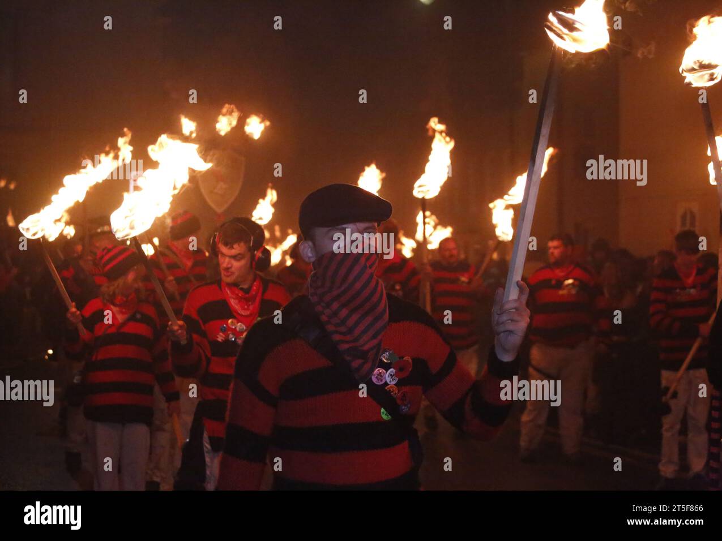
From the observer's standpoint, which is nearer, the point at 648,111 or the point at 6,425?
the point at 6,425

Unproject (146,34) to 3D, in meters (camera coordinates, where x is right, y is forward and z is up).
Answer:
(-6.92, 28.80, 7.61)

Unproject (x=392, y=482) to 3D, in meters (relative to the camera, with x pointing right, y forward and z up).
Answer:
(0.11, 3.22, -0.77)

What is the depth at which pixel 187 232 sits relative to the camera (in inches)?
352

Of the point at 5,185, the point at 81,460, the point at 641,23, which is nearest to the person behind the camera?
the point at 81,460

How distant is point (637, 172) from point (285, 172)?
13.2m

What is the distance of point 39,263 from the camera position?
19.5 metres

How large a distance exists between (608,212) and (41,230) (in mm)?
19056

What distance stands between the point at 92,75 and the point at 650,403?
22506mm

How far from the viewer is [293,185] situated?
101ft

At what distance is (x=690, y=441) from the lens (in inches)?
316

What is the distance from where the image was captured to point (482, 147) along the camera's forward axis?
30.3 meters

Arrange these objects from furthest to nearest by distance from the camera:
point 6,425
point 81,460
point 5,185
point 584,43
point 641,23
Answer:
point 5,185 > point 641,23 > point 6,425 > point 81,460 > point 584,43

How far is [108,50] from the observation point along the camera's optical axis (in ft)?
91.9

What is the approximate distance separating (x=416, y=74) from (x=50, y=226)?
2484cm

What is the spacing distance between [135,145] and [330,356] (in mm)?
26302

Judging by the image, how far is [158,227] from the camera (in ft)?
38.4

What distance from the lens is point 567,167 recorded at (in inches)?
978

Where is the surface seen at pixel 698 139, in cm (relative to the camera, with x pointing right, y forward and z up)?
(681, 1800, 265)

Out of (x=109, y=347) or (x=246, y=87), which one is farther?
(x=246, y=87)

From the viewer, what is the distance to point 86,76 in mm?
27446

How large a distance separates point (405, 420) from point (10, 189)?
26.5 m
